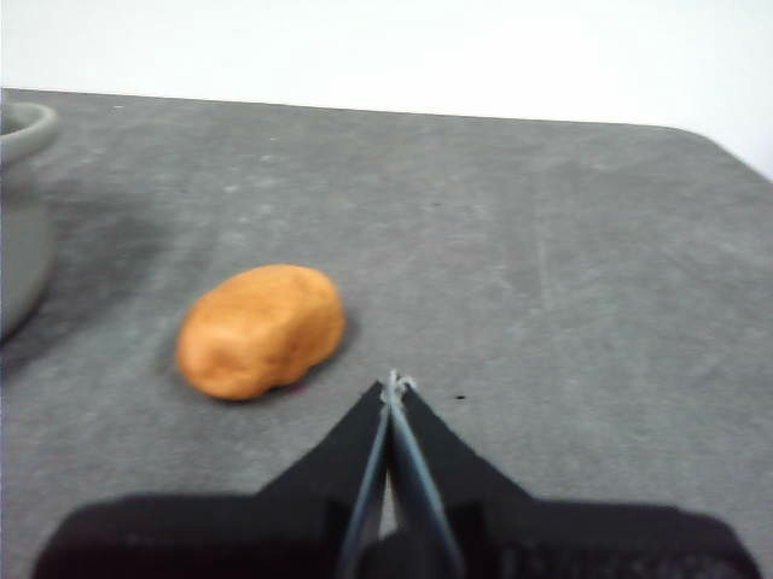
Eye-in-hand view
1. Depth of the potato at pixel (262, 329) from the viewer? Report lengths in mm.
About 257 millimetres.
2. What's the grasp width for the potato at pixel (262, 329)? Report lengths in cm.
About 6.2 centimetres.
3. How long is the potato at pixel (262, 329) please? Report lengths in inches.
About 3.5 inches.
